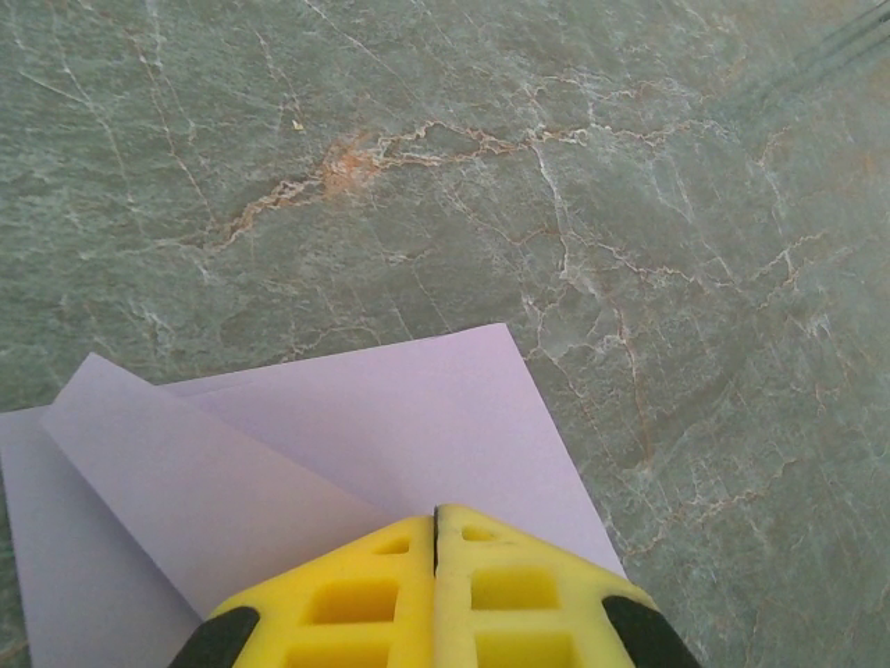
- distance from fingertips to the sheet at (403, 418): 2 cm
